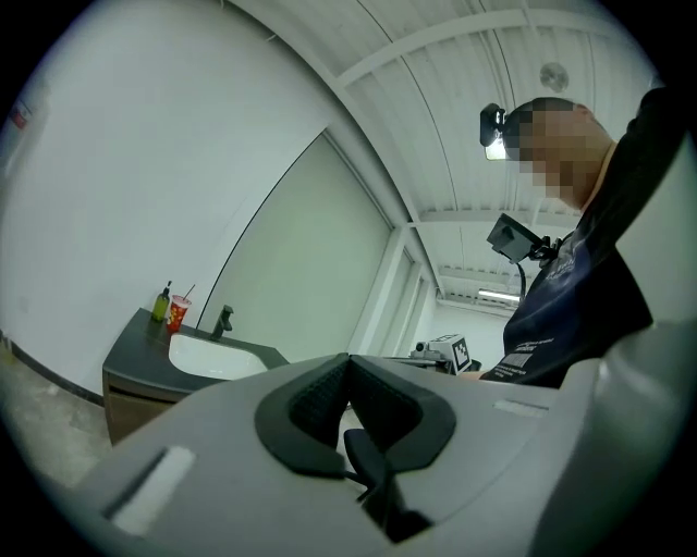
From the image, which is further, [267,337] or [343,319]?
[343,319]

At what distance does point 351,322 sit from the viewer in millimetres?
1820

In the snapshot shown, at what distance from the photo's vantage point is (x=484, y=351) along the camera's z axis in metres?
2.982

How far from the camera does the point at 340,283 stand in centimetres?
162.4

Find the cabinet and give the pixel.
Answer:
[137,397]

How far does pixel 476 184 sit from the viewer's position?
136.4 centimetres

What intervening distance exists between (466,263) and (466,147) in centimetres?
228.3

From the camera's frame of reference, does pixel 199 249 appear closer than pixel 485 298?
Yes

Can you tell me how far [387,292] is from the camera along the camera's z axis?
2.035 metres

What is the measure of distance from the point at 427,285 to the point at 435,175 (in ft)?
7.943

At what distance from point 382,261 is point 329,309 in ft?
3.248

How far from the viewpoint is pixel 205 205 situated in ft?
2.101

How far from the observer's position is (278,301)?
3.809ft

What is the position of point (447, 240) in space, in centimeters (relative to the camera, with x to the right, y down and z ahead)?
(166.7, -59.2, 245.7)

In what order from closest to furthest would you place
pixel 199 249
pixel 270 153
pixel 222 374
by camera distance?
pixel 222 374, pixel 199 249, pixel 270 153

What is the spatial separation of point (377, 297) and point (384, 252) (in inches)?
24.74

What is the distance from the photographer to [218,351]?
0.615 meters

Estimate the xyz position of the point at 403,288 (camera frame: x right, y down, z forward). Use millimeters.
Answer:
(997, 217, 2792)
